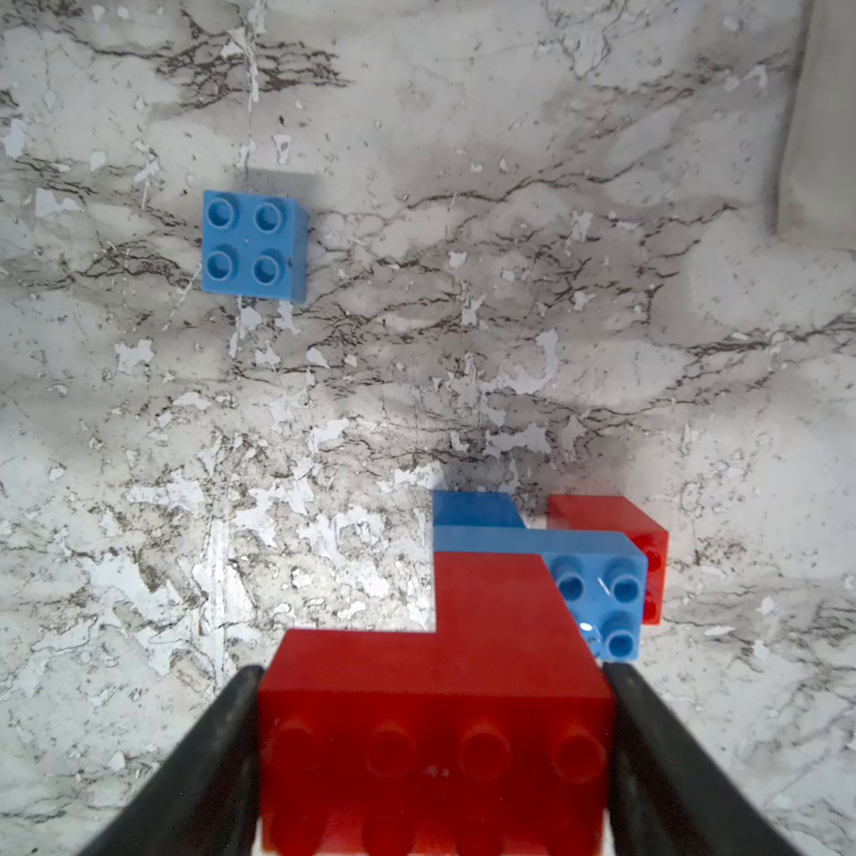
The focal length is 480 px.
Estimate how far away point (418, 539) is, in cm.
20.2
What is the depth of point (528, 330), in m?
0.19
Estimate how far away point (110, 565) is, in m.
0.20
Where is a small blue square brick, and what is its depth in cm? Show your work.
Pixel: (254, 226)
Endpoints: (202, 243), (305, 249)
Span in pixels = √((305 − 202)² + (249 − 243)²) = 103 px
Physical span ≈ 3.5 cm
Depth = focal length × physical span ÷ span in pixels = 480 × 3.5 ÷ 103 = 16.3 cm
